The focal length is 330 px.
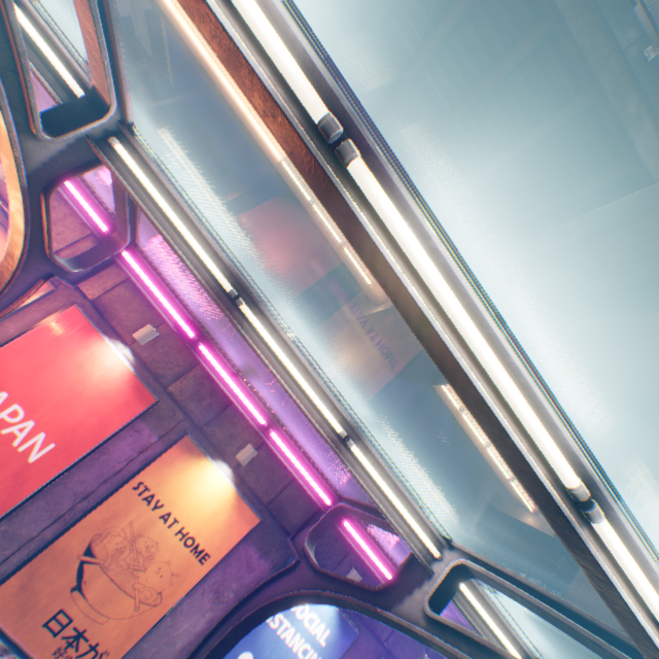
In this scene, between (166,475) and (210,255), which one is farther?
(166,475)

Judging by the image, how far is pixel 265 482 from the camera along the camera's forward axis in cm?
784

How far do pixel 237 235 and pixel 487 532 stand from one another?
28869 mm

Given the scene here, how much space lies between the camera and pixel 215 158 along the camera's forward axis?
29.8 m

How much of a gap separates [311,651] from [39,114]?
1082cm

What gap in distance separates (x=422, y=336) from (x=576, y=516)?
141cm

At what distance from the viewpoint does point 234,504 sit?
24.5 ft

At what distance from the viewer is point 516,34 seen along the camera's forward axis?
760 cm

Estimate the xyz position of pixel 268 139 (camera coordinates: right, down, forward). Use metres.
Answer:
(-2.76, -8.57, 14.86)

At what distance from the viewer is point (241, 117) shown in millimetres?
15469

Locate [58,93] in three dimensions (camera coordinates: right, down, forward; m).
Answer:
(-3.08, -2.68, 3.74)

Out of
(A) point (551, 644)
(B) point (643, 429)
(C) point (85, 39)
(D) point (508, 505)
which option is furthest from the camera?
(D) point (508, 505)

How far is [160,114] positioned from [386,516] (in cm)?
3456

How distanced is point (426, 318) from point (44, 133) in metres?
4.20

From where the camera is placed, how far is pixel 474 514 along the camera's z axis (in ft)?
68.5

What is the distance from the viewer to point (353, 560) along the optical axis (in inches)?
329

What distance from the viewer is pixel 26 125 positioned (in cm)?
313

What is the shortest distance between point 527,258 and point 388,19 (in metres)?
7.90

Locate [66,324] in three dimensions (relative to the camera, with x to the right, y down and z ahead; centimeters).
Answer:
(-539, -9, 675)

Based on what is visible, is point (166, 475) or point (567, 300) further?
point (567, 300)

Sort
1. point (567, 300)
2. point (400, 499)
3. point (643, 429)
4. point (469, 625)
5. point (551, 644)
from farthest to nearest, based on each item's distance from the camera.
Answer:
point (643, 429), point (551, 644), point (469, 625), point (567, 300), point (400, 499)

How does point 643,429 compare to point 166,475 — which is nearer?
point 166,475

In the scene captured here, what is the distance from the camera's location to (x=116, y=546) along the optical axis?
262 inches
